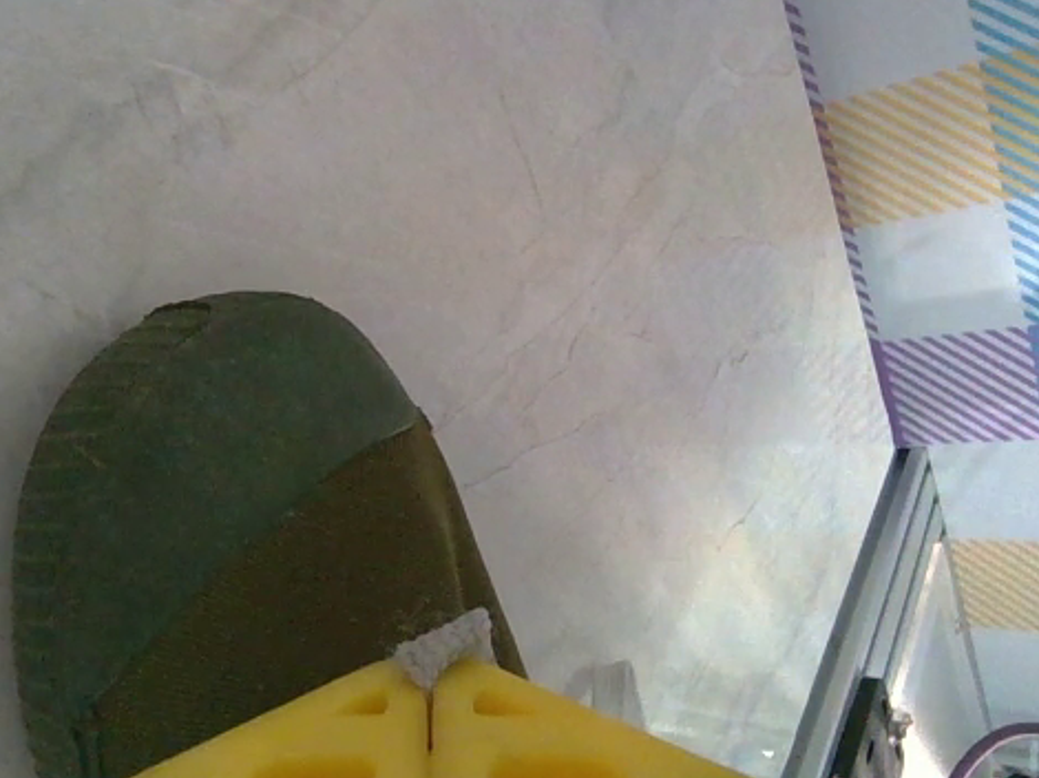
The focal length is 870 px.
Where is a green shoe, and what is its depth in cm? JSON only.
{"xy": [244, 522], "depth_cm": 14.5}
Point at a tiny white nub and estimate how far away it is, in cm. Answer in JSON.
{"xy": [434, 648], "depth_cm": 8.7}
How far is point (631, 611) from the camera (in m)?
0.309
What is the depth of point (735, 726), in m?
0.366
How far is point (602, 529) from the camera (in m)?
0.299
